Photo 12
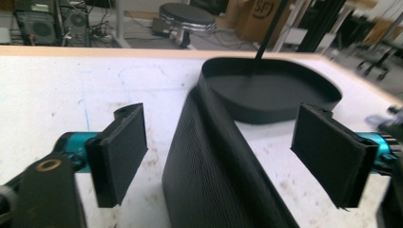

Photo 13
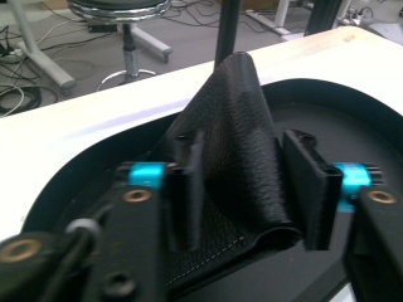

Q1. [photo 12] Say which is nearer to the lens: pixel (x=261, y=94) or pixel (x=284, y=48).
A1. Going with pixel (x=261, y=94).

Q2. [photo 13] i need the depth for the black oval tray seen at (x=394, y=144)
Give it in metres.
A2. Approximately 0.23 m.

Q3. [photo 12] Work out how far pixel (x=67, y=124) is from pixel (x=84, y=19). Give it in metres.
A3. roughly 1.39 m

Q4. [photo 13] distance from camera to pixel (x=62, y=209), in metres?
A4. It's about 0.17 m away.

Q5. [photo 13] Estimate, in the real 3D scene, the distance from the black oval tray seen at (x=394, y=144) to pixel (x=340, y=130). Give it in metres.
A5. ~0.05 m

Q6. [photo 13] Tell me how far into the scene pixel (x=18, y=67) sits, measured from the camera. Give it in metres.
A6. Looks like 1.44 m.

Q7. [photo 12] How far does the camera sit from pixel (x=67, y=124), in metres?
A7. 0.22 m.

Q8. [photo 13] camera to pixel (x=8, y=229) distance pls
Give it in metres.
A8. Roughly 0.17 m from the viewpoint.

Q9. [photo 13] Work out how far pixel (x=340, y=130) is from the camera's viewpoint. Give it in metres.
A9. 0.26 m or so.

